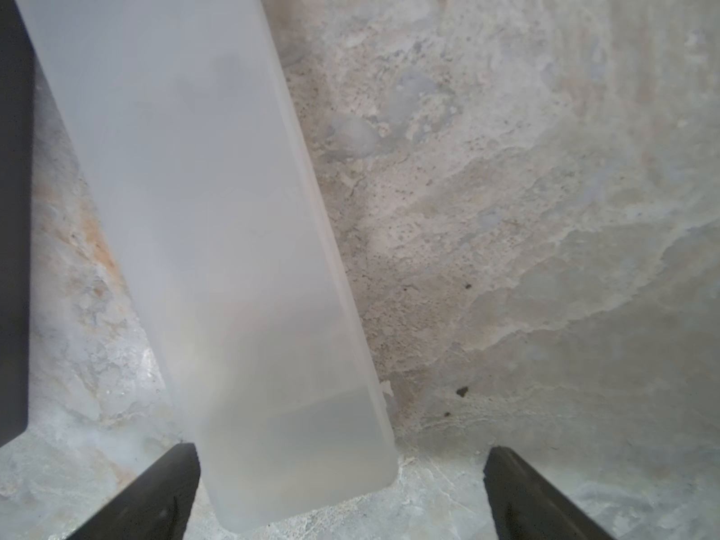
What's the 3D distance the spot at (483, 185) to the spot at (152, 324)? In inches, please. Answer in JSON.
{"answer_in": 5.6}
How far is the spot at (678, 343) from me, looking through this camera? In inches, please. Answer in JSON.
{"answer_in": 5.2}
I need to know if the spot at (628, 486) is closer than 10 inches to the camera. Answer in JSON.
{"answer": true}
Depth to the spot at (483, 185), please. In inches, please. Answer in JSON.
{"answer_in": 4.9}
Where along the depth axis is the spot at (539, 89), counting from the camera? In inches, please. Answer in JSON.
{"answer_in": 4.8}
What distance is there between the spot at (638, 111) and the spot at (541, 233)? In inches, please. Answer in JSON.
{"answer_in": 2.1}
